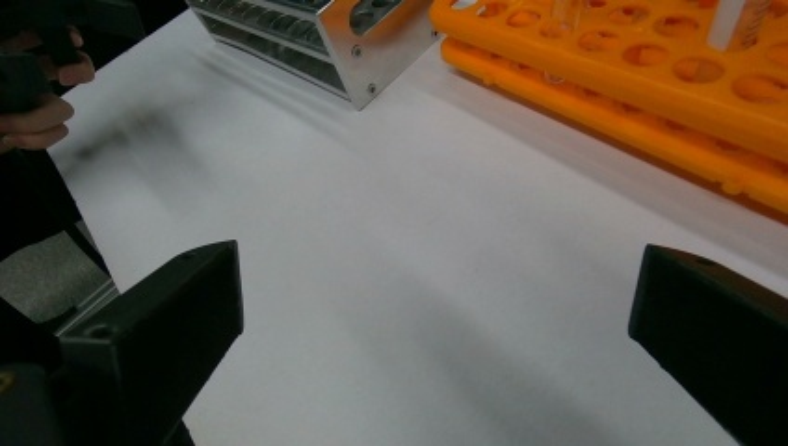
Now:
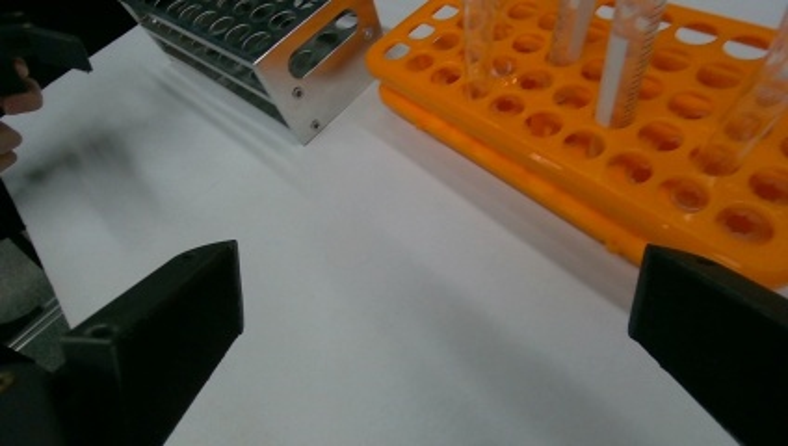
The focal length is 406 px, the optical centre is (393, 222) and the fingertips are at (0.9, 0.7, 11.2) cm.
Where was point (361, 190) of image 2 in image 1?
[424, 150]
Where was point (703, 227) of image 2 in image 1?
out of view
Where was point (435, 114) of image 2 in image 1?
[508, 63]
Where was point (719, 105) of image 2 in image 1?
out of view
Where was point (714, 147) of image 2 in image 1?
out of view
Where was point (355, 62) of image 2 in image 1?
[414, 23]
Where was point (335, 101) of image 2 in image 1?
[392, 65]
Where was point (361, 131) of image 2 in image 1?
[420, 93]
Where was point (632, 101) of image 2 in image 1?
[758, 21]
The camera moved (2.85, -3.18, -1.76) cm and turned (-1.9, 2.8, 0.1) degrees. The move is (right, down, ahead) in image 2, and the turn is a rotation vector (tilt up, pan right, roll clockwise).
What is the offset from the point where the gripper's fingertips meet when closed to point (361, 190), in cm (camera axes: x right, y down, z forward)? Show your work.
In image 1: (424, 150)
Lens distortion: small
Without the rotation = (424, 150) rotated by (1.9, -2.8, -0.1) degrees = (404, 136)
Parallax in y = 136 - 190 = -54 px
Pixels from centre = 136 - 222 = -86 px
Depth = (focal length * move down - pixels from centre * move ahead) / parallax = (406 * (-3.18) - (-86) * (-1.76)) / (-54) = (-1291.08 - 151.36) / (-54) = -1442.44 / (-54) = 26.7 cm
Right of the camera = (x - centre x) * depth / focal length = (361 - 393) * 26.7 / 406 = -2.1 cm
Down from the camera = (y - centre y) * depth / focal length = (190 - 222) * 26.7 / 406 = -2.1 cm
From the fingertips = (right, down, depth) - fingertips = (-2.1, -2.1, 26.7) - (0.9, 0.7, 11.2) = (-3.0, -2.8, 15.5) cm
Between the fingers? no
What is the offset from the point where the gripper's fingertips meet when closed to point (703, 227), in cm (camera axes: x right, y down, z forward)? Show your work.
In image 1: out of view, so can't triangulate
Depth by eye ≈ 15.2 cm
Right of the camera = (x - centre x) * depth / focal length = (703 - 393) * 15.2 / 406 = 11.6 cm
Down from the camera = (y - centre y) * depth / focal length = (227 - 222) * 15.2 / 406 = 0.2 cm
From the fingertips = (right, down, depth) - fingertips = (11.6, 0.2, 15.2) - (0.9, 0.7, 11.2) = (10.7, -0.5, 4.0) cm
Between the fingers? no
